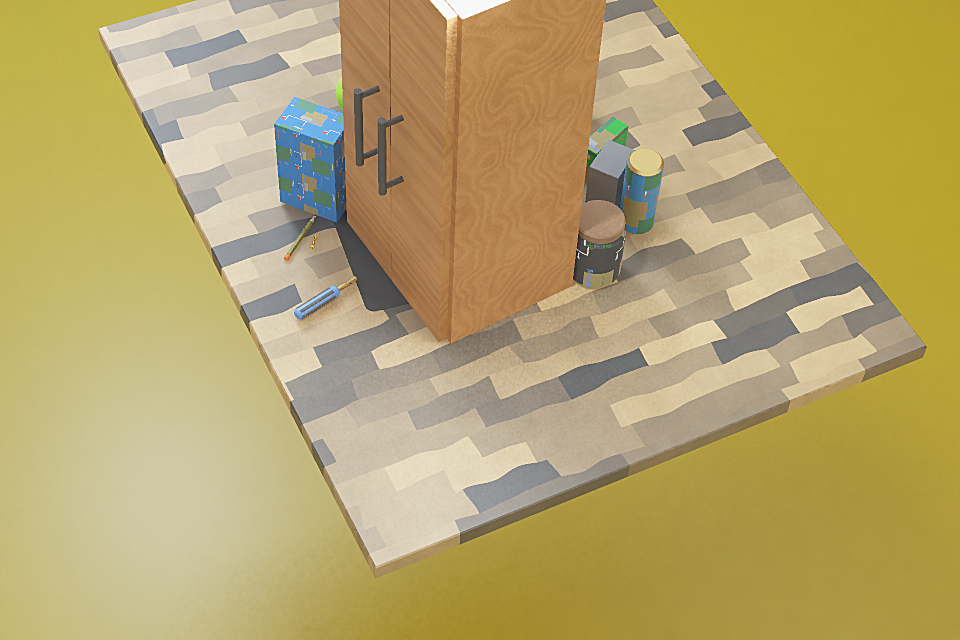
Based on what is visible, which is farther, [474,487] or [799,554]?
[799,554]

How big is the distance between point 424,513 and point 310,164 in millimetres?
549

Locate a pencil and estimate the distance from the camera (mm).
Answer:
[299,239], 2581 mm

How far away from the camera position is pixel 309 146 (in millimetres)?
2507

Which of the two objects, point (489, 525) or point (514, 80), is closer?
point (514, 80)

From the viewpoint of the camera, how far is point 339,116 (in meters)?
2.517

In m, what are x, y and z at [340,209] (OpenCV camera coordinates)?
(-0.204, -0.162, 2.606)

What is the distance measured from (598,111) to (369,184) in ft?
1.573

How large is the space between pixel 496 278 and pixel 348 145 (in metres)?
0.279

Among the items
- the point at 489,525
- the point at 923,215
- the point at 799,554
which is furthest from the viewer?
the point at 923,215

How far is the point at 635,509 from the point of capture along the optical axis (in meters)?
3.362

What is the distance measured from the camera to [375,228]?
8.246 feet

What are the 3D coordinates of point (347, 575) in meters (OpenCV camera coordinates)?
(-0.242, 0.466, 3.253)

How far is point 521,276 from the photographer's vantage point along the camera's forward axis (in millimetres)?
2460

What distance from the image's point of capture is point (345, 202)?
8.583 ft

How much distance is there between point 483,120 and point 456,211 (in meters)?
0.151

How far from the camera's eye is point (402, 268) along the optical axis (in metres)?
2.484

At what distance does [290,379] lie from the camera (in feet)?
7.992

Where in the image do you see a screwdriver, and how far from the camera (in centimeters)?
(320, 300), 250.0 centimeters
